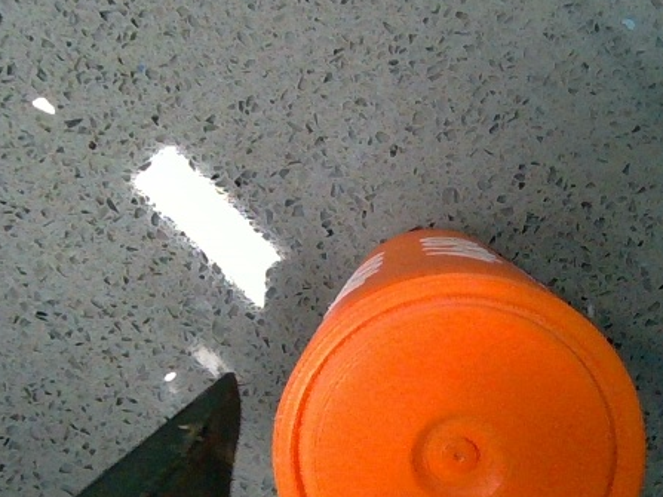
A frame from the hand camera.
claw tip to the orange cylinder at column 460, row 448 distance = 29 mm
